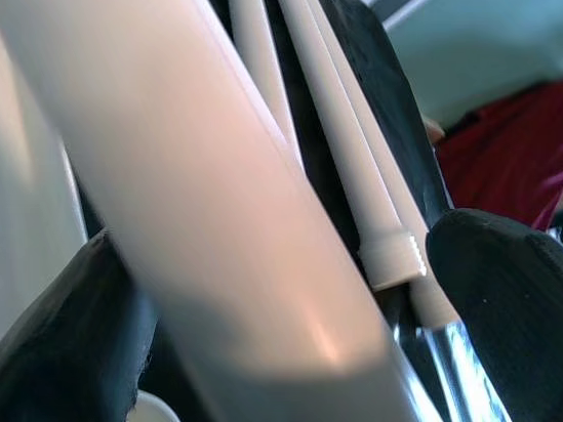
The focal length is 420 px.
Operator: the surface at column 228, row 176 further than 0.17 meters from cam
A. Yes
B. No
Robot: B
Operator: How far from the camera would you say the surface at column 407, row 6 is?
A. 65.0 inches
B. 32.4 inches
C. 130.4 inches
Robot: B
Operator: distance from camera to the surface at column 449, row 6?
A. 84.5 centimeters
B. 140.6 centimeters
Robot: A
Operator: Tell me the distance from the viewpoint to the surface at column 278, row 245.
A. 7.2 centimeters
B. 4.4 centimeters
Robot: A
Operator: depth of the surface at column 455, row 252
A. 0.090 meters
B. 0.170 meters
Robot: A
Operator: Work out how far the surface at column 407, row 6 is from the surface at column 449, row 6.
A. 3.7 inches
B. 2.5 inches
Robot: A
